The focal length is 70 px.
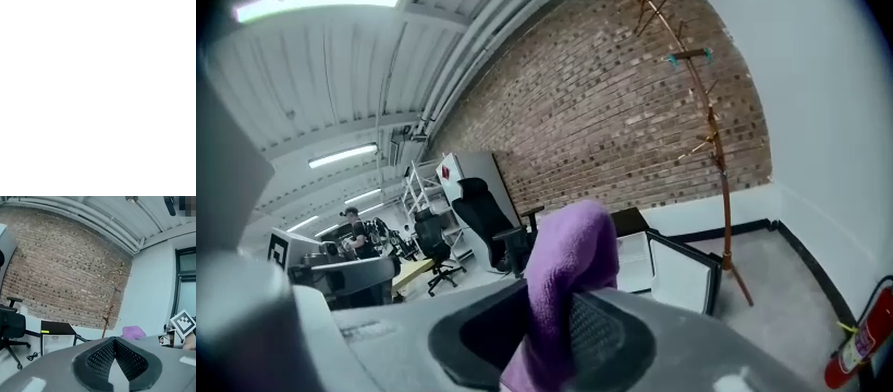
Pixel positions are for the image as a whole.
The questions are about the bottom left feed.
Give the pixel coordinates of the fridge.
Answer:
[55,335]

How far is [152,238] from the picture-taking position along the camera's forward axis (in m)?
1.314

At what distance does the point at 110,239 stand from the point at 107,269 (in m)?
0.824

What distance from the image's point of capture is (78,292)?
57.37 inches

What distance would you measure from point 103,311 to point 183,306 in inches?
63.29

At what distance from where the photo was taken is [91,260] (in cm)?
152.4

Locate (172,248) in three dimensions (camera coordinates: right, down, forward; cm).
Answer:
(136.5, -96.7, 89.1)

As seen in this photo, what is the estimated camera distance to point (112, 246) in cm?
169.2

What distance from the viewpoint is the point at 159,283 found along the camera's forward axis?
1.005 m

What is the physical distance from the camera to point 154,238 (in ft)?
4.082

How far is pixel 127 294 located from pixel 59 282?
4.917 feet

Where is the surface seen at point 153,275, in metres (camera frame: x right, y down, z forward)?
(1.056, -0.397, 1.181)

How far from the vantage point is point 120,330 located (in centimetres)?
155.3

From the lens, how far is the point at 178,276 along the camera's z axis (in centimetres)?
87.7

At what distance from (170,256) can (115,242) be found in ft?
4.418

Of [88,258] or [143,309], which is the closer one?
[143,309]

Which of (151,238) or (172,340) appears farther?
(151,238)

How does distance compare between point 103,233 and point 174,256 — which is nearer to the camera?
point 174,256
